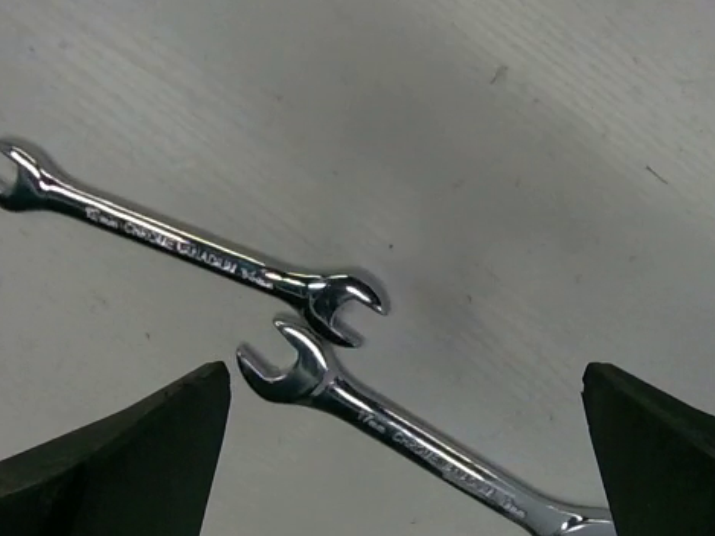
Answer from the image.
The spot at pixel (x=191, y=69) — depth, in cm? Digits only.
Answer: 20.0
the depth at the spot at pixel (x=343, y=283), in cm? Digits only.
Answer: 21.5
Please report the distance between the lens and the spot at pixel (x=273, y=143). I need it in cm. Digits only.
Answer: 20.5
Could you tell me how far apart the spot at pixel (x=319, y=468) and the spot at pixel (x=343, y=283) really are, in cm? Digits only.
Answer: 8.1
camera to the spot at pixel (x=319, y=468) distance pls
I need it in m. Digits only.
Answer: 0.243
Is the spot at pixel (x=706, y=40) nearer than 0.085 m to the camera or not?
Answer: No.
